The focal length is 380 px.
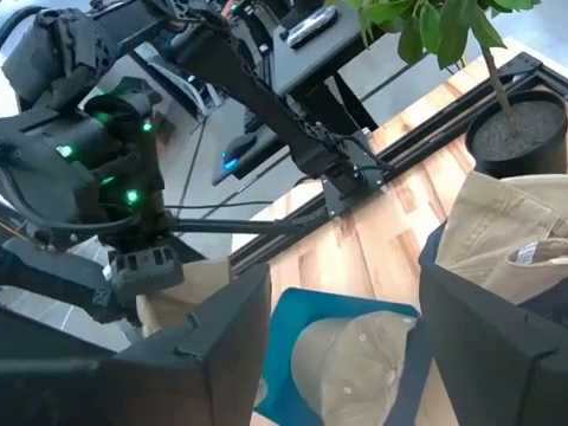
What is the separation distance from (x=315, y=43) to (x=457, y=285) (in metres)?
1.058

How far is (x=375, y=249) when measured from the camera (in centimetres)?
64.1

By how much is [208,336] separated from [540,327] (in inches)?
2.32

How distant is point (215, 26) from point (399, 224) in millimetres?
408

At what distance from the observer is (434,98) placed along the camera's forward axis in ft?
2.530

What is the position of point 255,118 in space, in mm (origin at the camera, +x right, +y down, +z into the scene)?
(-85, -282, 1161)

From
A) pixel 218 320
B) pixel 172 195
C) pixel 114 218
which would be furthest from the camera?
pixel 172 195

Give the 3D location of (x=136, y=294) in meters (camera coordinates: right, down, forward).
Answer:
(-0.122, 0.068, 0.327)

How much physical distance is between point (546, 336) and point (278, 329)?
0.579m

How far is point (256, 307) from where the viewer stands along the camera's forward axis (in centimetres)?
8.2

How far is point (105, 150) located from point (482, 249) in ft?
1.297

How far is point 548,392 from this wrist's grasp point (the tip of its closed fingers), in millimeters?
58

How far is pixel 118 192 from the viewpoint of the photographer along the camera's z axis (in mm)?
337

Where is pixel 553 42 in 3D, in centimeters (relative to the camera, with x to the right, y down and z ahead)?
(138.1, -87.8, 184.9)

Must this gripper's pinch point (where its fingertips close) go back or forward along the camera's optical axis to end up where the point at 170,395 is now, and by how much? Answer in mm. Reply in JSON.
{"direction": "back", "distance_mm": 62}

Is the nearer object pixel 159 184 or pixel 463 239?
pixel 159 184

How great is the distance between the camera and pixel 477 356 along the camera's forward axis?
74 millimetres

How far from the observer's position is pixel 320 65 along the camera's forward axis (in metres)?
0.945

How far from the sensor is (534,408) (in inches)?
2.30

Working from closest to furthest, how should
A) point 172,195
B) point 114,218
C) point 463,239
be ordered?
point 114,218
point 463,239
point 172,195

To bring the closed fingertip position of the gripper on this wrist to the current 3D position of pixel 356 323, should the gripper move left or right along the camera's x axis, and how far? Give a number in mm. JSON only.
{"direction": "right", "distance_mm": 72}

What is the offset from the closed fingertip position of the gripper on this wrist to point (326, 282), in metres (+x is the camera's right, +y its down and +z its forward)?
(0.057, 0.104, 0.571)

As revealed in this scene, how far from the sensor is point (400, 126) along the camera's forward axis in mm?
796

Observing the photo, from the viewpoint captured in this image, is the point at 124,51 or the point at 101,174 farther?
the point at 124,51

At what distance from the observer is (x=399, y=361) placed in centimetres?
39.4

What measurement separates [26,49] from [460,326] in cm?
35.2

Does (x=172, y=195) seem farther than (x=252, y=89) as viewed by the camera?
Yes
